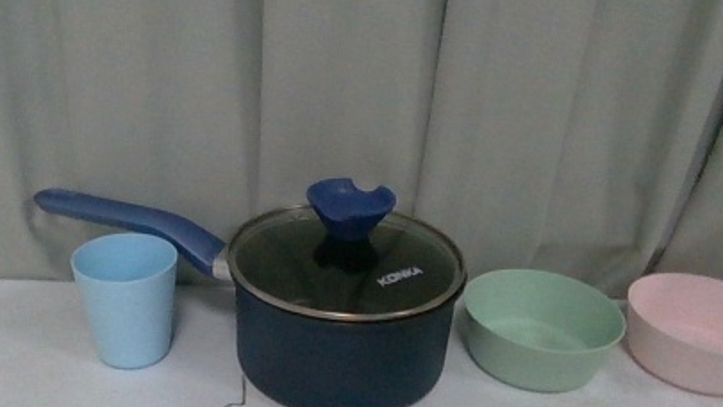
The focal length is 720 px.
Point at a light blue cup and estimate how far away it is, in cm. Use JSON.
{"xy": [122, 318], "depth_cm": 51.2}
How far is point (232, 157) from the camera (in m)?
0.556
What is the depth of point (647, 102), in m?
0.541
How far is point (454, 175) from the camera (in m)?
0.558
